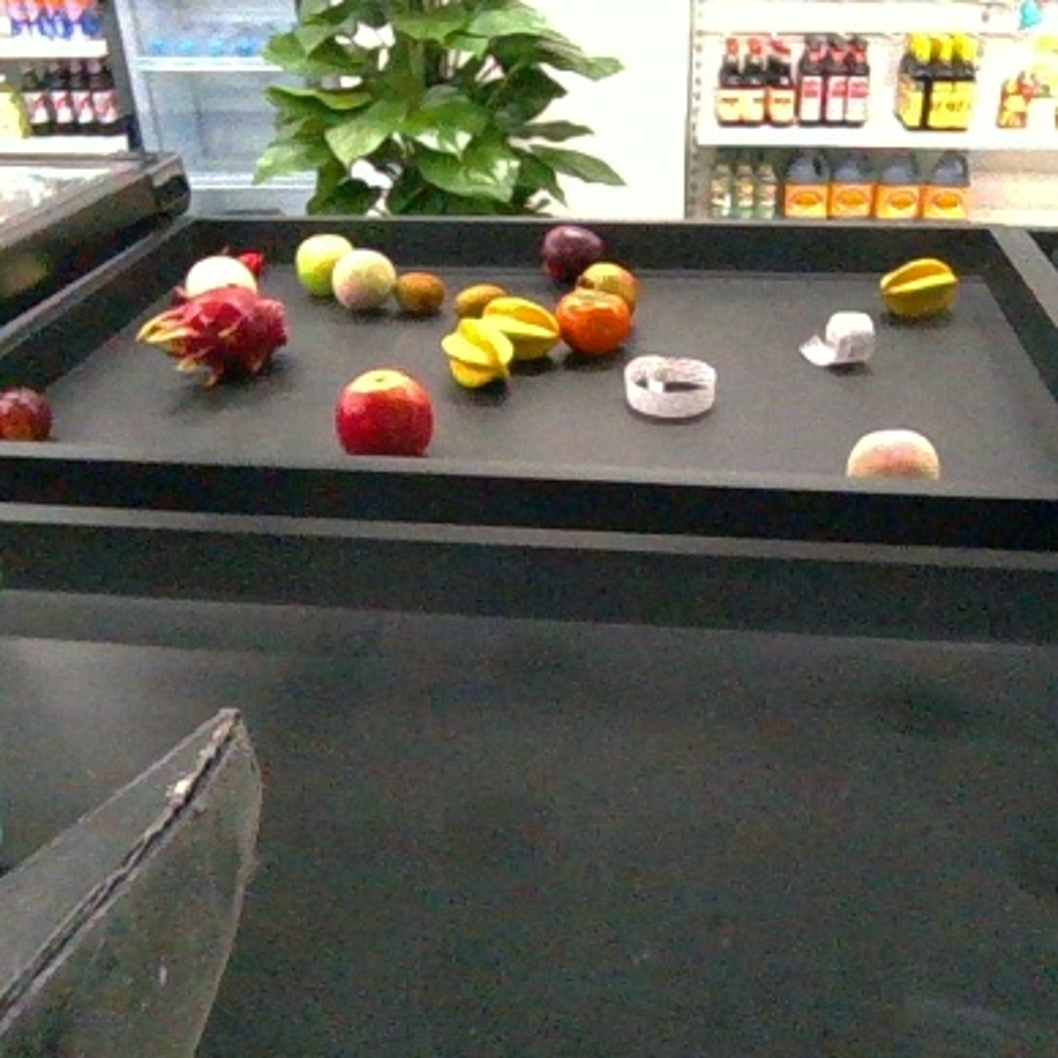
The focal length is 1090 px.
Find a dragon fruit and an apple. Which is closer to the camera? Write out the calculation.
Dragon fruit: pixel (224, 331), depth ≈ 123.1 cm
Apple: pixel (383, 413), depth ≈ 106.3 cm
Comparison: 106.3 < 123.1
Closer to the camera: apple
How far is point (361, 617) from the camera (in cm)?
85.1
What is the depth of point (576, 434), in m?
1.131
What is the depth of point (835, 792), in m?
0.688
